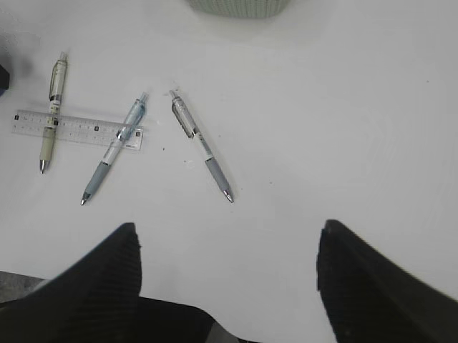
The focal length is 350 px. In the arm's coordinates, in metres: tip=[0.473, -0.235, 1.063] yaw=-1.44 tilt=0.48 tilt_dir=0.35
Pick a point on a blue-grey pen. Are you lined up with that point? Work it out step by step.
Blue-grey pen: at (180, 110)
Spot straight below the gripper: (249, 189)
Error right in the picture ≈ -0.079 m
Error up in the picture ≈ 0.091 m
Picture right, in the arm's axes = (cos(yaw), sin(yaw)) = (cos(-1.44), sin(-1.44)) = (0.130, -0.991)
Picture up, in the arm's axes = (-sin(yaw), cos(yaw)) = (0.991, 0.130)
Move = error right × picture right + error up × picture up = -0.079 × (0.130, -0.991) + 0.091 × (0.991, 0.130) = (0.080, 0.090) m
Goal = tip + move = (0.473, -0.235) + (0.080, 0.090) = (0.553, -0.145) m
Length of the move = √(0.080² + 0.090²) = 0.120 m
Lined up (within 0.02 m)? 0.120 ≥ 0.02, so no
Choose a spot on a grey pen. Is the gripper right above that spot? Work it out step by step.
Grey pen: at (59, 71)
Spot straight below the gripper: (249, 189)
Error right in the picture ≈ -0.229 m
Error up in the picture ≈ 0.143 m
Picture right, in the arm's axes = (cos(yaw), sin(yaw)) = (cos(-1.44), sin(-1.44)) = (0.130, -0.991)
Picture up, in the arm's axes = (-sin(yaw), cos(yaw)) = (0.991, 0.130)
Move = error right × picture right + error up × picture up = -0.229 × (0.130, -0.991) + 0.143 × (0.991, 0.130) = (0.112, 0.246) m
Goal = tip + move = (0.473, -0.235) + (0.112, 0.246) = (0.585, 0.011) m
Length of the move = √(0.112² + 0.246²) = 0.270 m
Lined up (within 0.02 m)? 0.270 ≥ 0.02, so no
